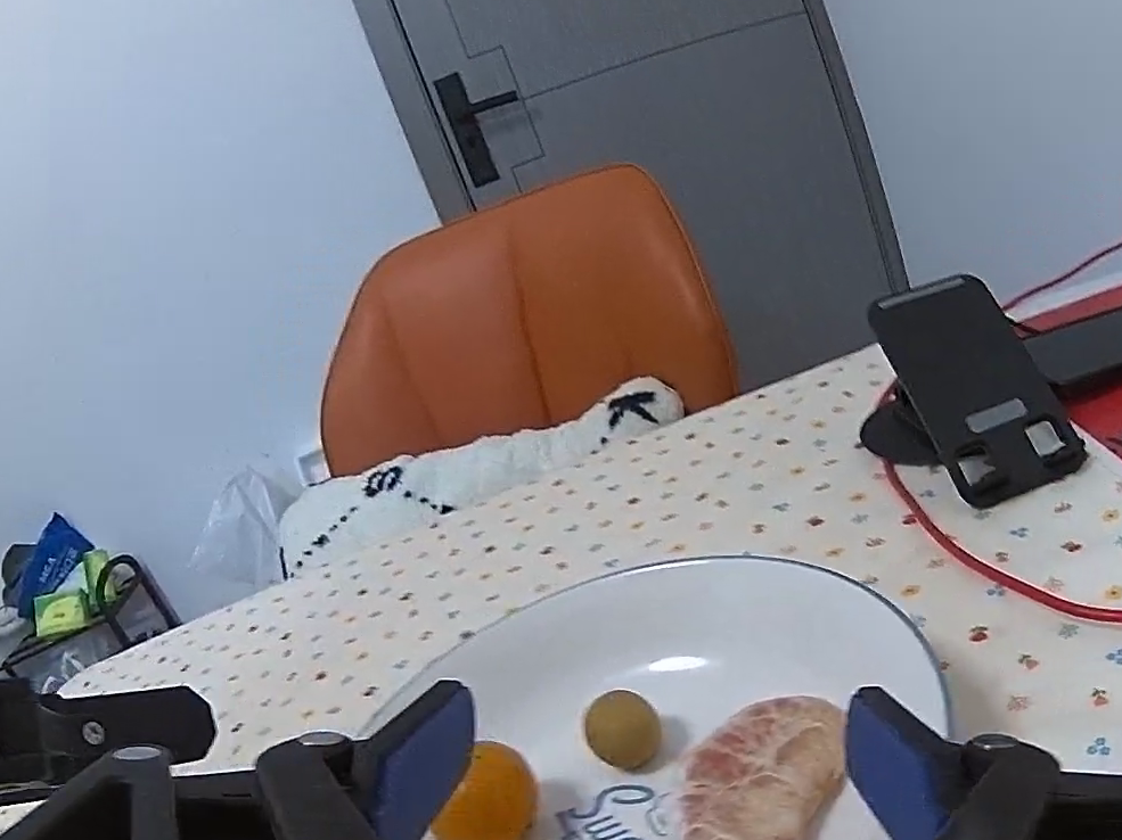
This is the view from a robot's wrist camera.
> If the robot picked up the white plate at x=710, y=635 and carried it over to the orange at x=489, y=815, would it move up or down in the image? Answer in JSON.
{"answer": "down"}
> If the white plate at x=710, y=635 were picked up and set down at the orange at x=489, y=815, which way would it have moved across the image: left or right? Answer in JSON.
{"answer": "left"}
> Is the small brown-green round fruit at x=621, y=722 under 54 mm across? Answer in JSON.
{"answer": true}
